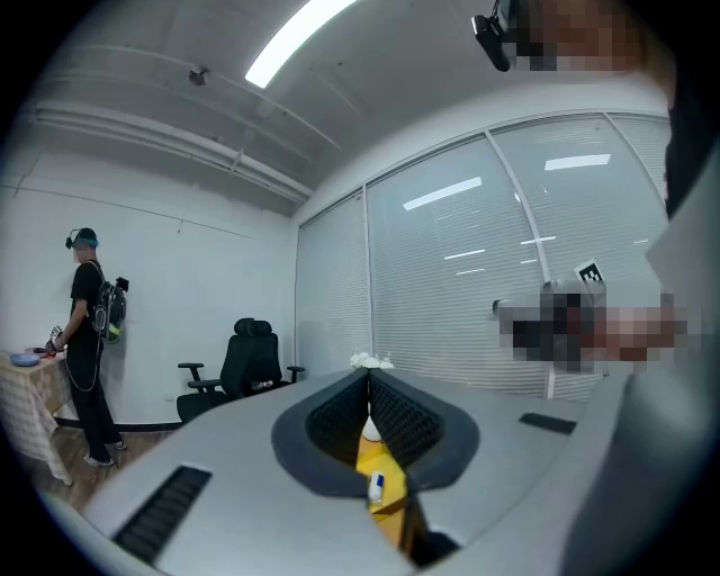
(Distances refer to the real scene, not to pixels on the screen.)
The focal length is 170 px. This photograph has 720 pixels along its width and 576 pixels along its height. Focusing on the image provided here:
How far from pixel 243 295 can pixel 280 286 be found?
0.474 m

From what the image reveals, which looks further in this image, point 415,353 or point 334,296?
point 334,296

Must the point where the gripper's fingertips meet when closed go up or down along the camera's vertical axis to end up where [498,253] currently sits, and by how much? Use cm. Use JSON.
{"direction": "up", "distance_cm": 23.3}

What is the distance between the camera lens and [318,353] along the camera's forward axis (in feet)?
5.040

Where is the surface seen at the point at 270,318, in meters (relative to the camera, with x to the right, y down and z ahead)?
(-1.086, 0.383, 1.855)

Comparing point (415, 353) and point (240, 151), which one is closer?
point (415, 353)

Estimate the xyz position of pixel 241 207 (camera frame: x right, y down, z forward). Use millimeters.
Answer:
(-1487, -976, 1723)

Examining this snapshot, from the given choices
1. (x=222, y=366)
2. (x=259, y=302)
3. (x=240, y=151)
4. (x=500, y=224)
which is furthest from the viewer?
(x=259, y=302)

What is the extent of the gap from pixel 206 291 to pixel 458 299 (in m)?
2.158

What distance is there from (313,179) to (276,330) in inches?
79.79

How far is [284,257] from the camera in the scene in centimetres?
212.2

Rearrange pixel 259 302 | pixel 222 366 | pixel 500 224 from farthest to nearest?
pixel 259 302
pixel 222 366
pixel 500 224

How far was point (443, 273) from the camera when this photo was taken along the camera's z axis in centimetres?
95.7

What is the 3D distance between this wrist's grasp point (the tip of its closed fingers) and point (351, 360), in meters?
0.493

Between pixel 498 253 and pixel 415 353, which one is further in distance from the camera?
pixel 415 353

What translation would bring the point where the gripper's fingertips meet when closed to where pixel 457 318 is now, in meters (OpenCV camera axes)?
(0.529, 0.129, 0.770)

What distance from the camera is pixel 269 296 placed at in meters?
1.890

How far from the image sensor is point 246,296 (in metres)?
1.683

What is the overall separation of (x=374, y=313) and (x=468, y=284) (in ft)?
2.160

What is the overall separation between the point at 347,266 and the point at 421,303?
0.710 metres

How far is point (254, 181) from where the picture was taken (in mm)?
1565

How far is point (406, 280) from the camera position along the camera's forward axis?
1.101 meters

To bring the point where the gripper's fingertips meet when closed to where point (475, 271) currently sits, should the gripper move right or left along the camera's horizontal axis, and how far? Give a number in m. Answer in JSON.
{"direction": "right", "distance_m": 0.622}

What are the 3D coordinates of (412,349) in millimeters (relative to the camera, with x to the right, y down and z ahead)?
(317, 398, 1018)

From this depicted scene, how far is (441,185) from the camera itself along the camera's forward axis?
1006mm

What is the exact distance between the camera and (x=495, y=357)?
723mm

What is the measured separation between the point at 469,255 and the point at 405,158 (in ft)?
3.203
